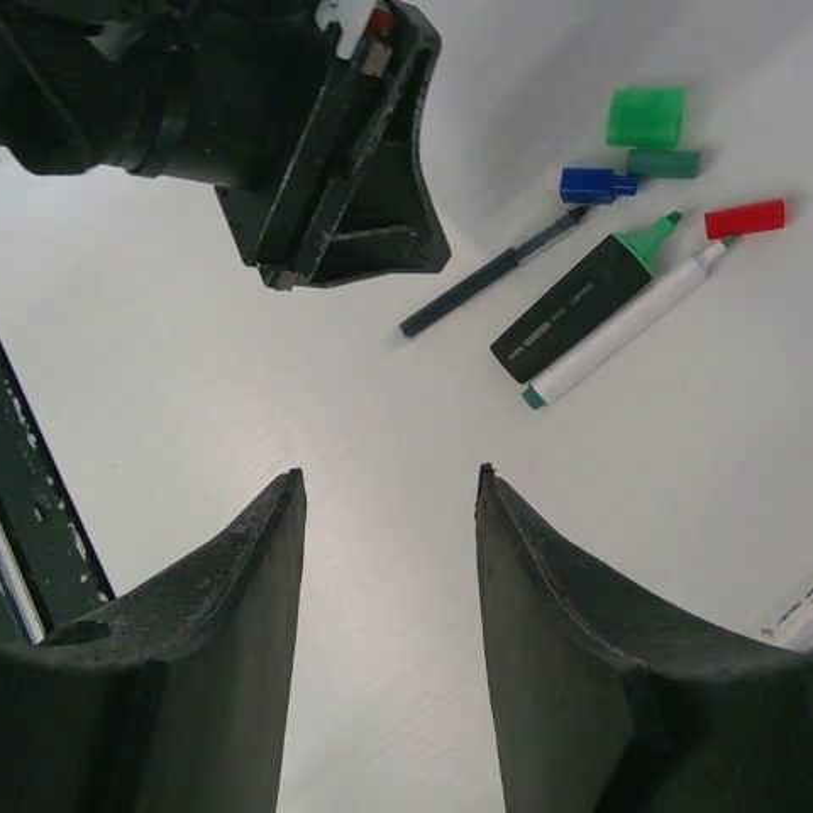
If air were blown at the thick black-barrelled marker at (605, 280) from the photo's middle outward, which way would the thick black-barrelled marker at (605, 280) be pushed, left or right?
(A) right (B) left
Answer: A
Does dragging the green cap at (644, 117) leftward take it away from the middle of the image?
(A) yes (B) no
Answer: B
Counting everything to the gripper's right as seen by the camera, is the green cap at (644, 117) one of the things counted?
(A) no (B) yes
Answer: B
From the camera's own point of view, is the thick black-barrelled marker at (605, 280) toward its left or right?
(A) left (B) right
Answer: B
